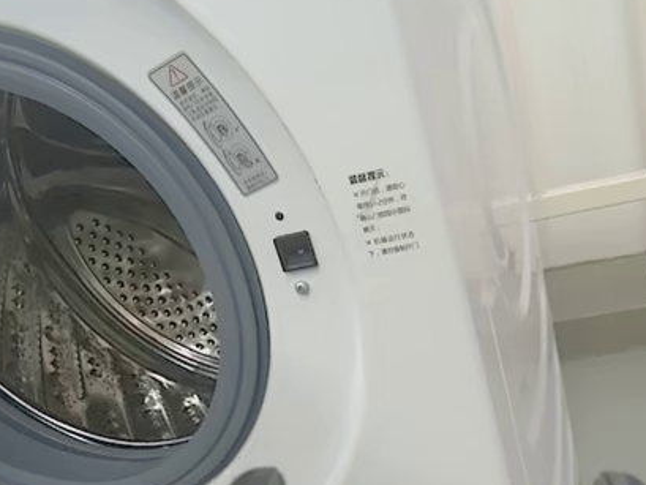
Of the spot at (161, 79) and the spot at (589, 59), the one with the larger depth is the spot at (589, 59).
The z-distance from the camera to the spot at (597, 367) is 120.8cm.
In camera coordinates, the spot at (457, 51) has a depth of 51.6cm.
